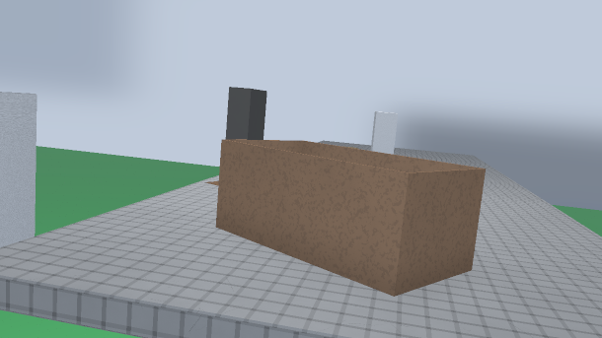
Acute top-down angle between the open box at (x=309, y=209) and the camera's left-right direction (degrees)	45
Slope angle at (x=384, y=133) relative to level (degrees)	90
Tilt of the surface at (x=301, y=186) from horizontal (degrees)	90
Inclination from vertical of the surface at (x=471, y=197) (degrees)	0
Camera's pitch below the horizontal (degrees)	7
